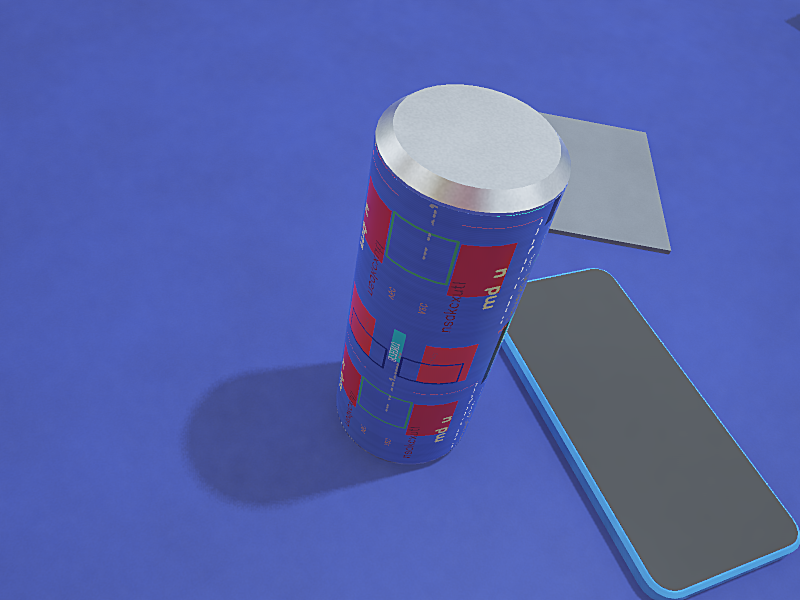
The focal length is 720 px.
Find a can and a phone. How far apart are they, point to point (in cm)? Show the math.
Can: pixel (442, 262), depth ≈ 18.9 cm
Phone: pixel (643, 439), depth ≈ 28.7 cm
Difference across the image ≈ 10.7 cm
Depth difference = 28.7 − 18.9 = 9.8 cm
Distance = √(difference across the image² + depth difference²) = √(10.7² + 9.8²) = 14.5 cm
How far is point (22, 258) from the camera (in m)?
0.312
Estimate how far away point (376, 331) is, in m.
0.222
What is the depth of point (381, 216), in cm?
19.3
